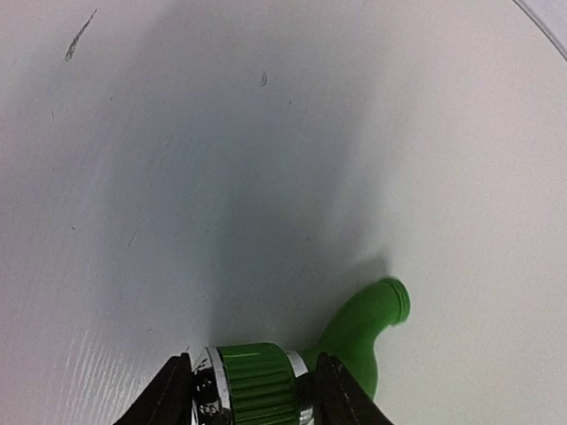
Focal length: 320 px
**Give the distance from the end effector fingertips to the ribbed green knob at pixel (259,372). Report lengths in cm.**
1.1 cm

